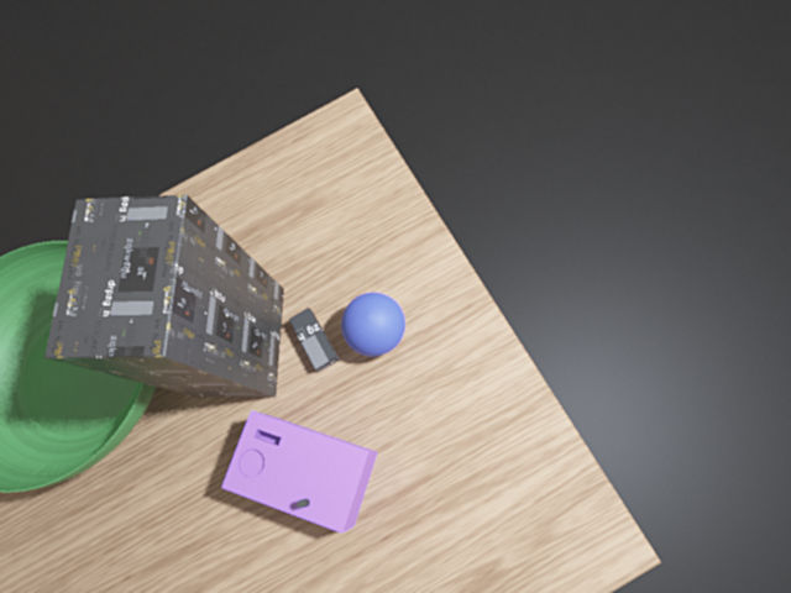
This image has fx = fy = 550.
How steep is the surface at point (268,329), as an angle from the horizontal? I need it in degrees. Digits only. 90
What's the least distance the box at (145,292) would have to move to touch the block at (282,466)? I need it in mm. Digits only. 16
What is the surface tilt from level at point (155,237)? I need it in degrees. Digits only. 0
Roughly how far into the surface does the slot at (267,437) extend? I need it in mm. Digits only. 14
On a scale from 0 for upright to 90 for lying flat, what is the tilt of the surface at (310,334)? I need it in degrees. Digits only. 90
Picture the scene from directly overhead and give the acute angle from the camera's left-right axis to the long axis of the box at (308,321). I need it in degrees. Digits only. 60
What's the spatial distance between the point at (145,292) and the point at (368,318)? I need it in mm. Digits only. 182
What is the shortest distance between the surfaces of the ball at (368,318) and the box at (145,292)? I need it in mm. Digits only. 65
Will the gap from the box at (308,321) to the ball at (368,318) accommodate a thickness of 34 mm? No
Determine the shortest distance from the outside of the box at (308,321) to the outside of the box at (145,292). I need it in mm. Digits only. 12
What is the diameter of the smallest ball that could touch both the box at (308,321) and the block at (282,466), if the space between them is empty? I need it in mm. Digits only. 51
